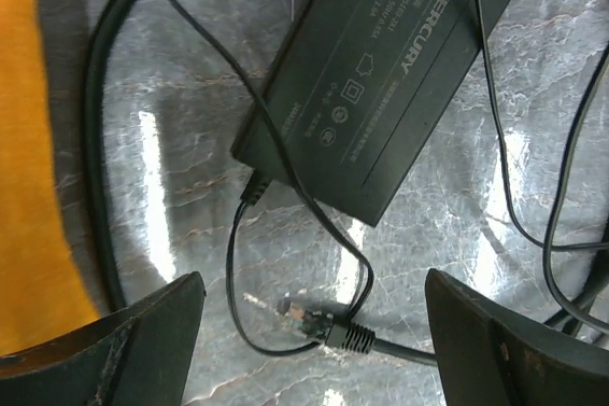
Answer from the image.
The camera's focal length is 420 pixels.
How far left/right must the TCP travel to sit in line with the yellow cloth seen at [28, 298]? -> left: 3.3 inches
